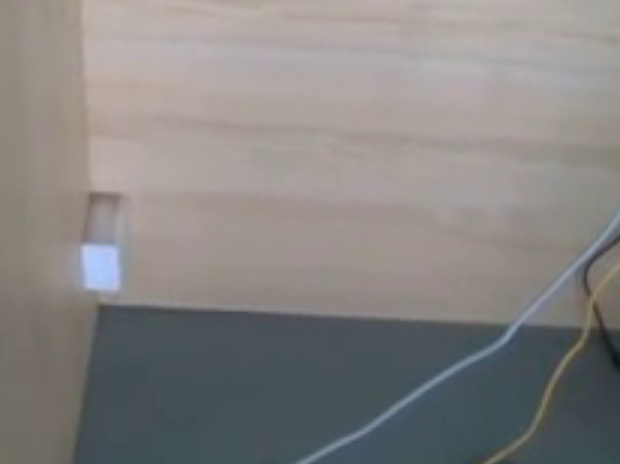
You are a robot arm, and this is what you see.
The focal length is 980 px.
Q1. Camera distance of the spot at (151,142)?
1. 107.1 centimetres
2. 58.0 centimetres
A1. 1

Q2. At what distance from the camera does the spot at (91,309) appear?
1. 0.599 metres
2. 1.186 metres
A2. 2

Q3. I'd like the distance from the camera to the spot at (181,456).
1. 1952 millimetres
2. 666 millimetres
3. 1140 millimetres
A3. 3

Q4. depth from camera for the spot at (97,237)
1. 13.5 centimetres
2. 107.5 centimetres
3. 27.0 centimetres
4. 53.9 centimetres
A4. 2

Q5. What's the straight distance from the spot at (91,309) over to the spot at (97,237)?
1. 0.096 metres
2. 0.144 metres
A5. 2

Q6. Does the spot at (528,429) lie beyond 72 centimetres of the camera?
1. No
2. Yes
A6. 2

